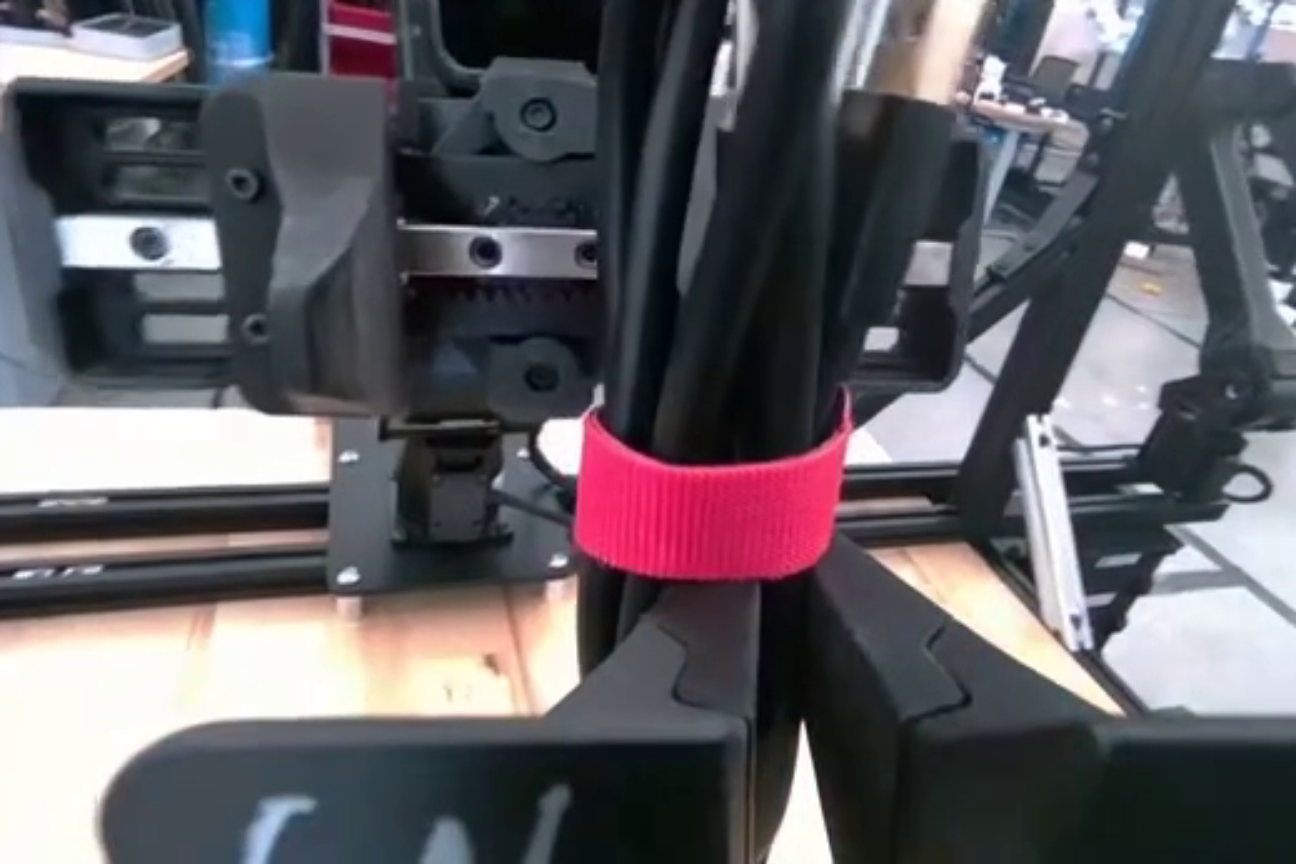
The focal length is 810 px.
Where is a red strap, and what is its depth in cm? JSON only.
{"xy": [715, 493], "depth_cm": 8.6}
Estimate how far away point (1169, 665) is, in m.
1.834
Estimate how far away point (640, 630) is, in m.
0.074
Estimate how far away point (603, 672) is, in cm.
6.6
